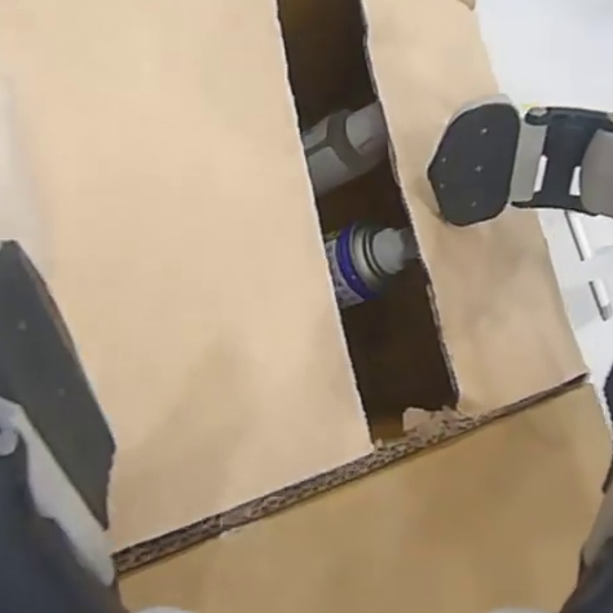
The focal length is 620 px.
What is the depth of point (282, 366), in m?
0.188
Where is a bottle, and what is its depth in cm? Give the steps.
Location: (343, 141)
Edge pixels: (330, 115), (360, 176)
Size in pixels = √((360 − 330)² + (176 − 115)²) = 68 px
True size ≈ 3.7 cm
Depth = focal length × true size ÷ size in pixels = 620 × 3.7 ÷ 68 = 33.7 cm
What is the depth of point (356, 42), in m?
0.370
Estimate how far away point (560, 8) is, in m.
3.256
